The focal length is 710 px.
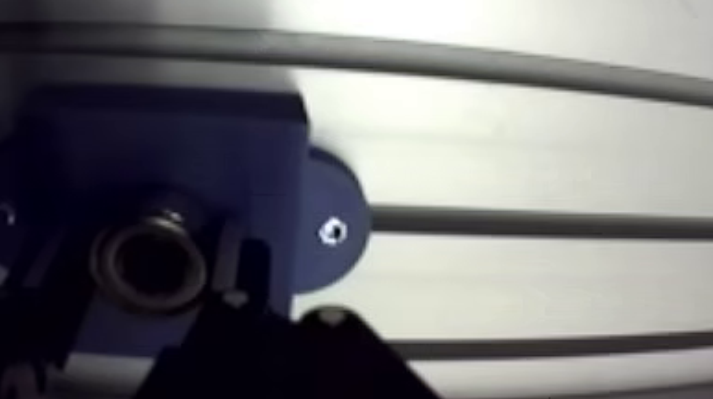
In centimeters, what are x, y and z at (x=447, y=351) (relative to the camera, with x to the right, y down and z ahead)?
(3.3, 5.4, 24.7)

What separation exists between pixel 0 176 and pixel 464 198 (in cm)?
13.8

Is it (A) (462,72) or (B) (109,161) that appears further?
(A) (462,72)

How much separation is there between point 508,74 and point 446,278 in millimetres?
68

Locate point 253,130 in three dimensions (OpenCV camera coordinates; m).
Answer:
(-0.025, -0.017, 0.174)

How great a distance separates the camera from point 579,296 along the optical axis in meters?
0.241

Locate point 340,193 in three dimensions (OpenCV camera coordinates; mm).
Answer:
(-4, -2, 200)

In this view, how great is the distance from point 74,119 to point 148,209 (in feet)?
0.097

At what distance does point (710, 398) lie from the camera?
27.2 cm

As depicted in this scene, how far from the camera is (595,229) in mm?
234

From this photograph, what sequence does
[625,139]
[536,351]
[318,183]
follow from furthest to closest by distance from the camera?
1. [536,351]
2. [625,139]
3. [318,183]

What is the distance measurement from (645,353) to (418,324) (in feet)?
0.329

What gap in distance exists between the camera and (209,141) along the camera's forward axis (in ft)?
0.570

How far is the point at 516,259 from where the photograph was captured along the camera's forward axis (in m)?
0.230

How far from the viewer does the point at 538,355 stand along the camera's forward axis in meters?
0.252

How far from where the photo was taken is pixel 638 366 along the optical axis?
0.263 meters

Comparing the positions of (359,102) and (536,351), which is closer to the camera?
(359,102)

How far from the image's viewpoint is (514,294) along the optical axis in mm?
236

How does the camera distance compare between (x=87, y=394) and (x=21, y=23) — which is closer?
(x=21, y=23)

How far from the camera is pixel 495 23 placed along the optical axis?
194 millimetres

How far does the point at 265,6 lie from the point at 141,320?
0.093m

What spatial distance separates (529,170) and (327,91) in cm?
6.8

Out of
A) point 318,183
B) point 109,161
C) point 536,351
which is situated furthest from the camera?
point 536,351
